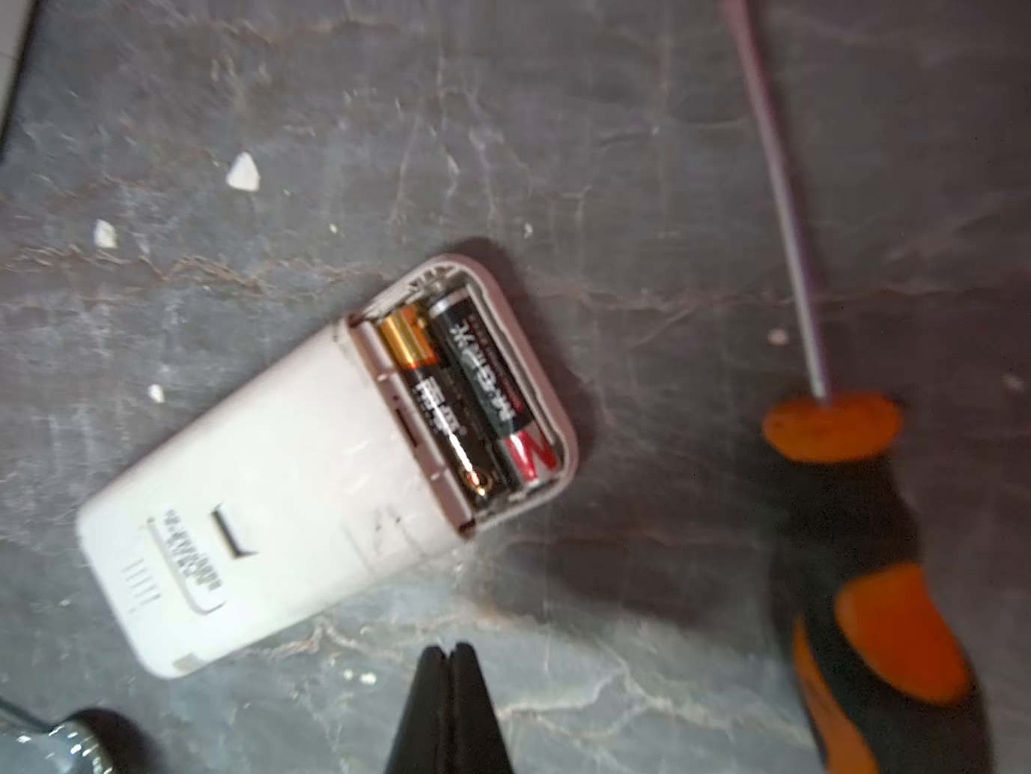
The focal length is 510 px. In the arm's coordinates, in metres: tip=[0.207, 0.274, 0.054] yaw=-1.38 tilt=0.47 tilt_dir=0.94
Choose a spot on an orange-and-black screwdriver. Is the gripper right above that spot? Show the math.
Orange-and-black screwdriver: pixel (866, 612)
Spot straight below the gripper: (479, 588)
Error right in the picture ≈ 0.071 m
Error up in the picture ≈ 0.017 m (as if seen from straight overhead; perspective puts the point's pixel below the landing spot)
Picture right, in the arm's axes = (cos(yaw), sin(yaw)) = (cos(-1.38), sin(-1.38)) = (0.190, -0.982)
Picture up, in the arm's axes = (-sin(yaw), cos(yaw)) = (0.982, 0.190)
Move = error right × picture right + error up × picture up = 0.071 × (0.190, -0.982) + 0.017 × (0.982, 0.190) = (0.030, -0.066) m
Goal = tip + move = (0.207, 0.274) + (0.030, -0.066) = (0.237, 0.208) m
Distance to move = √(0.030² + (-0.066)²) = 0.072 m
Lined up (within 0.02 m)? 0.072 ≥ 0.02, so no
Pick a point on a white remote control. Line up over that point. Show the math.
White remote control: pixel (290, 496)
Spot straight below the gripper: (479, 588)
Error right in the picture ≈ -0.041 m
Error up in the picture ≈ 0.024 m
Picture right, in the arm's axes = (cos(yaw), sin(yaw)) = (cos(-1.38), sin(-1.38)) = (0.190, -0.982)
Picture up, in the arm's axes = (-sin(yaw), cos(yaw)) = (0.982, 0.190)
Move = error right × picture right + error up × picture up = -0.041 × (0.190, -0.982) + 0.024 × (0.982, 0.190) = (0.016, 0.045) m
Goal = tip + move = (0.207, 0.274) + (0.016, 0.045) = (0.223, 0.319) m
Distance to move = √(0.016² + 0.045²) = 0.048 m
Lined up already (within 0.02 m)? 0.048 ≥ 0.02, so no
